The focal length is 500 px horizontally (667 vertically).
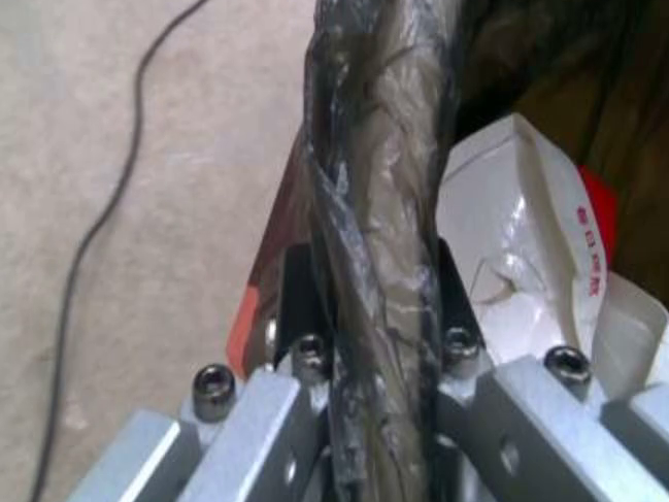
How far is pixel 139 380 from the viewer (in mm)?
427

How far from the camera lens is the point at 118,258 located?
0.486 meters

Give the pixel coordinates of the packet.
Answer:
[531,216]

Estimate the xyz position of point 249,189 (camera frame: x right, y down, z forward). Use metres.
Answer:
(-0.094, -0.052, 0.550)

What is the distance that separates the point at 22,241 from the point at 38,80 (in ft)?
0.663

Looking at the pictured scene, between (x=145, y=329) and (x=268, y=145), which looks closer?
(x=145, y=329)

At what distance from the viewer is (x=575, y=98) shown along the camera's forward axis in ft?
0.785

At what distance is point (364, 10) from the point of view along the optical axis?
13.8 cm

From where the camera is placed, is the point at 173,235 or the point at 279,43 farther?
the point at 279,43

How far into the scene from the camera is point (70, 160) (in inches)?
21.32

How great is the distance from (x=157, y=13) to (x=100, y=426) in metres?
0.474

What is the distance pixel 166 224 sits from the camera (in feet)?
1.682

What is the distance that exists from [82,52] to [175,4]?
14.8 cm

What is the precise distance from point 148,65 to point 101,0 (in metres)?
0.148

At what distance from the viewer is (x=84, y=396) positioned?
0.415m

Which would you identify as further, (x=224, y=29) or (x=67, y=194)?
(x=224, y=29)

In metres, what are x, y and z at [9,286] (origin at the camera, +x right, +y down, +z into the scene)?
(-0.304, 0.025, 0.457)

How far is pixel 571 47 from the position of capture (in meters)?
0.225
